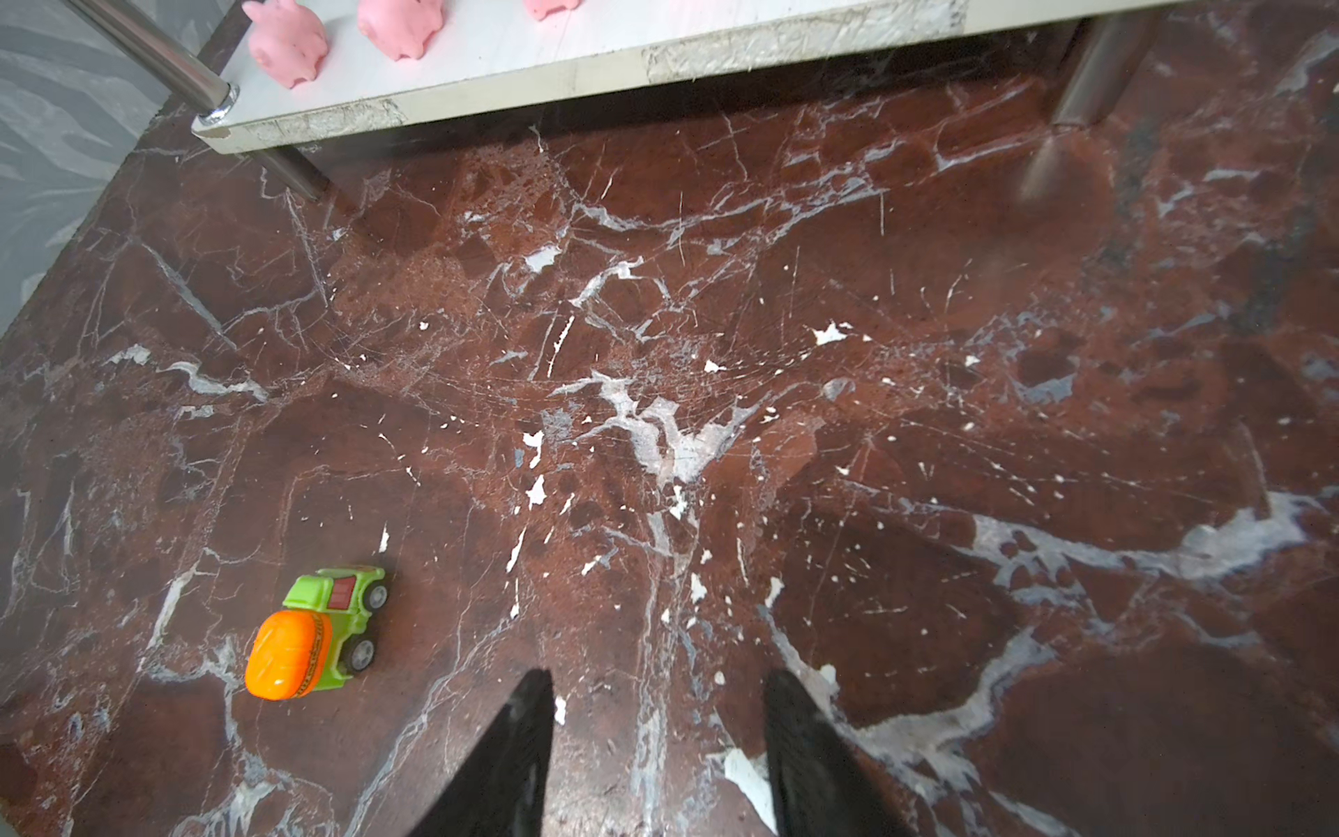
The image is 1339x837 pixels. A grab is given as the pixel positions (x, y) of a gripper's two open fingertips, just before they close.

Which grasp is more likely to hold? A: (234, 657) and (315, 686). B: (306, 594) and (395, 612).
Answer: B

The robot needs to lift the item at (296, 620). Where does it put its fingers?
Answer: [[300, 743], [377, 518]]

